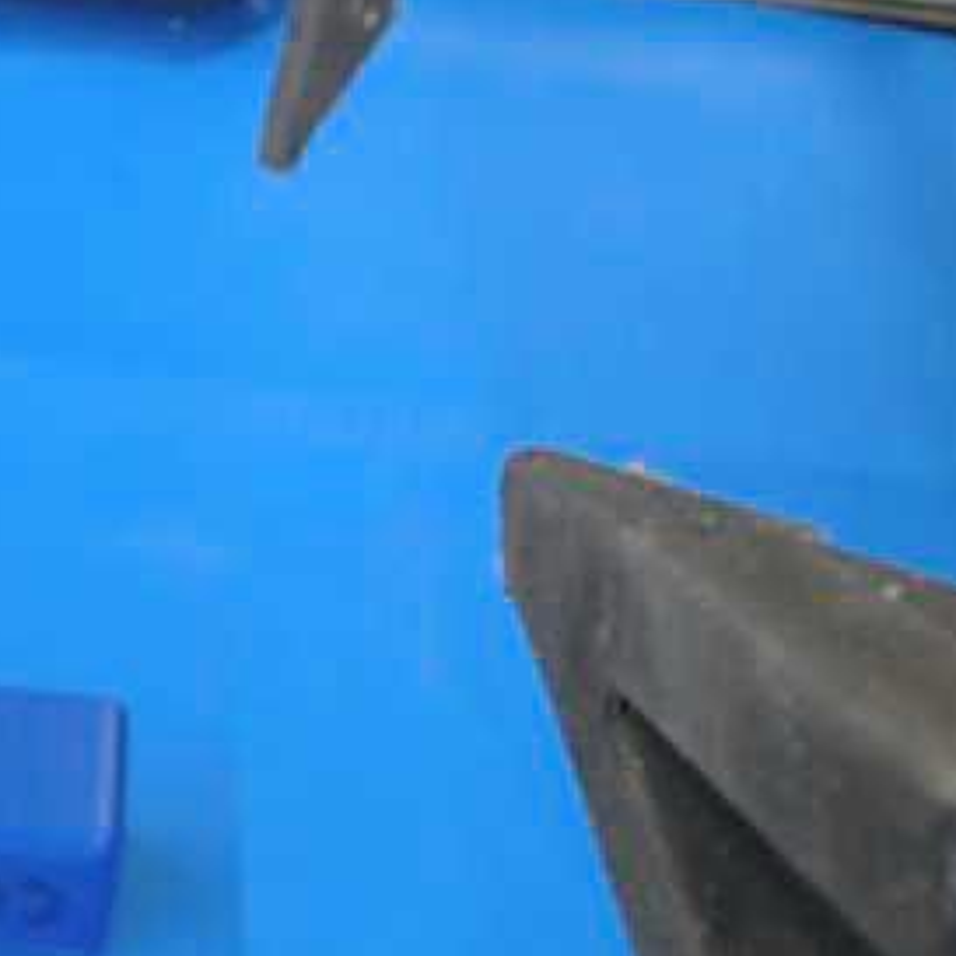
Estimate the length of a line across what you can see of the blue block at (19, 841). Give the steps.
Real size ≈ 5.2 cm
Edges: (9, 953), (33, 691)
Size in the image = √((33 − 9)² + (953 − 691)²) = 263 px
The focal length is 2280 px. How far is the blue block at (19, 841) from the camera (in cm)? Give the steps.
Depth = focal length × real size ÷ size in the image = 2280 × 5.2 ÷ 263 = 45.1 cm
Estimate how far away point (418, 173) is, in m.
0.703
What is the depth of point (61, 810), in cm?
44.5
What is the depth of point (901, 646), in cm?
10.9
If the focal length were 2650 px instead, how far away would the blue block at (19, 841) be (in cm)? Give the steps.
Depth = focal length × real size ÷ size in the image = 2650 × 5.2 ÷ 263 = 52.4 cm
